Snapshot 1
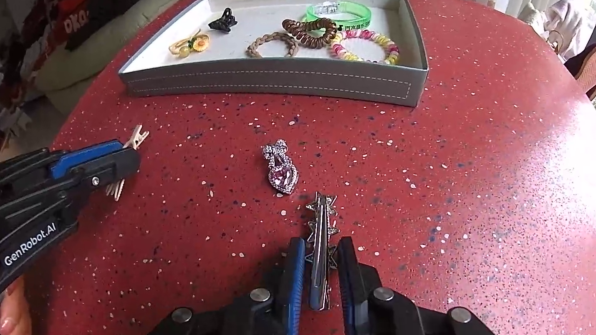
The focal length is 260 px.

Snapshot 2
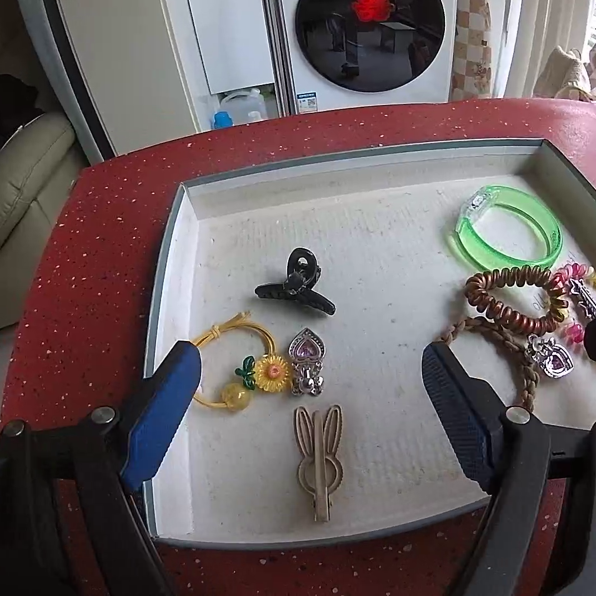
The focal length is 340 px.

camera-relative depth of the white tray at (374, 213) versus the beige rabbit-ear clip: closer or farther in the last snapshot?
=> farther
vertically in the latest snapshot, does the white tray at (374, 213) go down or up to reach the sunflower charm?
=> down
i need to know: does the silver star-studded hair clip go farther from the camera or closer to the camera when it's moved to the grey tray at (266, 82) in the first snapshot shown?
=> farther
